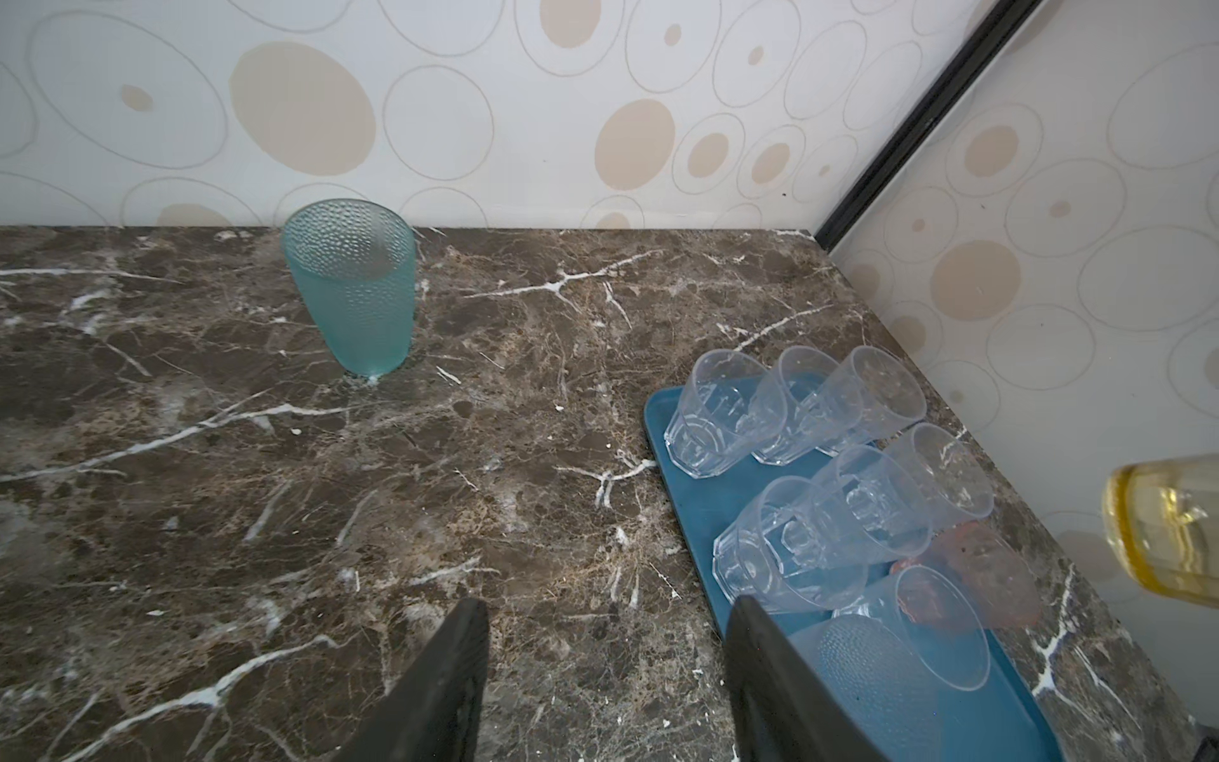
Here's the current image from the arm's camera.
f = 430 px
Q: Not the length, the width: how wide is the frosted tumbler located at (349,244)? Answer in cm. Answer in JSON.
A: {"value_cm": 7.6}
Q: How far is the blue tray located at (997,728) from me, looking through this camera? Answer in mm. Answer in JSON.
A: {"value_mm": 356}
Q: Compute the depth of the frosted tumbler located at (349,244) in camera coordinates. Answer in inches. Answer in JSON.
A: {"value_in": 12.5}
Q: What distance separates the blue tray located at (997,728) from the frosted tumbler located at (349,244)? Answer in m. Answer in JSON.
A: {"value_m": 0.636}
